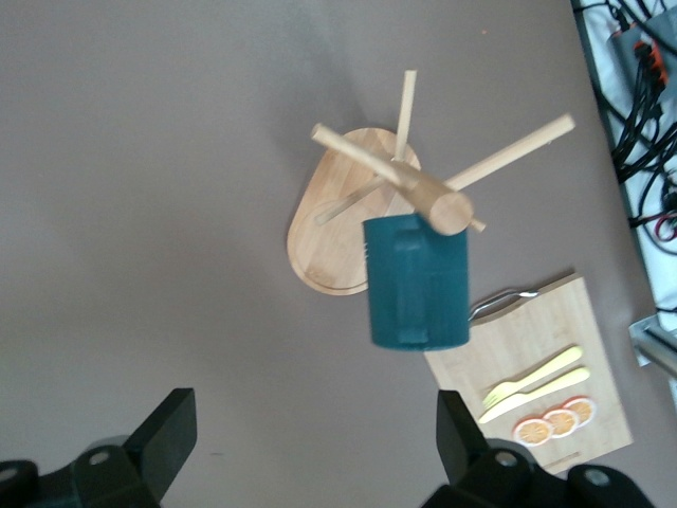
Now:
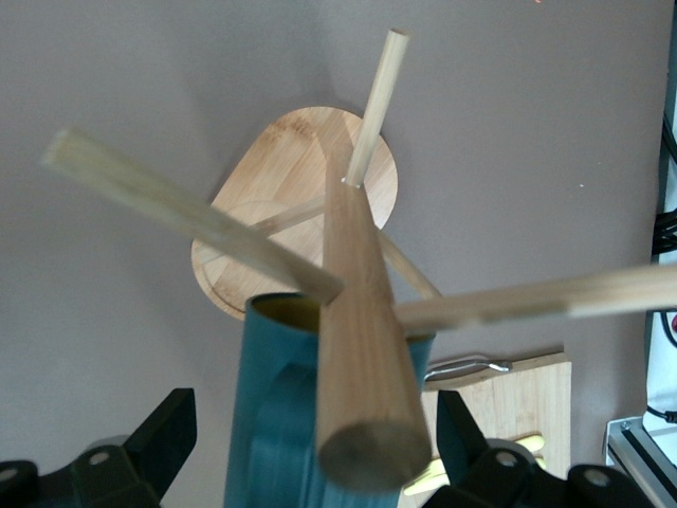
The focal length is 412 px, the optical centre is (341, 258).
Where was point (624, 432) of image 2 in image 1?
[645, 331]
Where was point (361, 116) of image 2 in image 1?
[386, 130]
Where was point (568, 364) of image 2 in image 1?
[581, 279]
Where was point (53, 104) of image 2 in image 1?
[187, 166]
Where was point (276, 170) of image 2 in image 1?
[337, 178]
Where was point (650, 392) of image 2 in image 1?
[657, 295]
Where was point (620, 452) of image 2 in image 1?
[649, 349]
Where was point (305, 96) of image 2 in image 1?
[347, 125]
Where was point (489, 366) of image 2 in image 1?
[520, 295]
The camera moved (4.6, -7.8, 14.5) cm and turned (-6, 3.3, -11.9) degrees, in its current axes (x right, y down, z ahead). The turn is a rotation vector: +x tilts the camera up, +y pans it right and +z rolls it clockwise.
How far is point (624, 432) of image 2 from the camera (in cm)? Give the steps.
Same point in image 1: (645, 331)
Lens distortion: small
With the camera's turn undone = (645, 331) rotated by (6, -3.3, 11.9) degrees = (589, 340)
Parallax in y = 340 - 432 = -92 px
Pixels from centre = 340 - 258 = 82 px
Depth = (focal length × move down - pixels from centre × move ahead) / parallax = (412 × (-7.8) - 82 × 14.5) / (-92) = (-3213.6 - 1189) / (-92) = -4402.6 / (-92) = 47.9 cm
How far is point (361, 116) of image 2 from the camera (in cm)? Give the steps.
Same point in image 1: (386, 130)
Lens distortion: small
With the camera's turn undone = (386, 130) rotated by (6, -3.3, 11.9) degrees = (394, 92)
Parallax in x = 394 - 361 = 33 px
Pixels from centre = 394 - 341 = 53 px
Depth = (focal length × move right - pixels from centre × move ahead) / parallax = (412 × 4.6 - 53 × 14.5) / 33 = (1895.2 - 768.5) / 33 = 1126.7 / 33 = 34.1 cm
